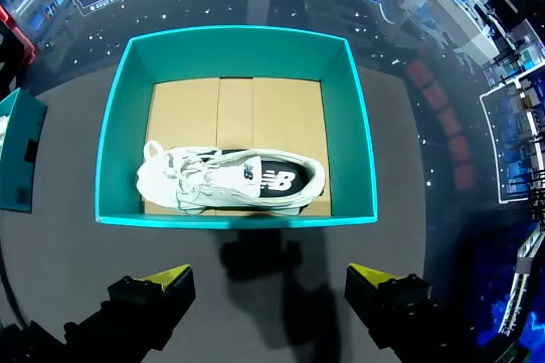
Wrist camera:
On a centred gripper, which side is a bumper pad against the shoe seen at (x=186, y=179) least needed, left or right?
right
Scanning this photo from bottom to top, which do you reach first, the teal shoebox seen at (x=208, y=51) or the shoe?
the shoe
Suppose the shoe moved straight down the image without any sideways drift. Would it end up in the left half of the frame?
yes
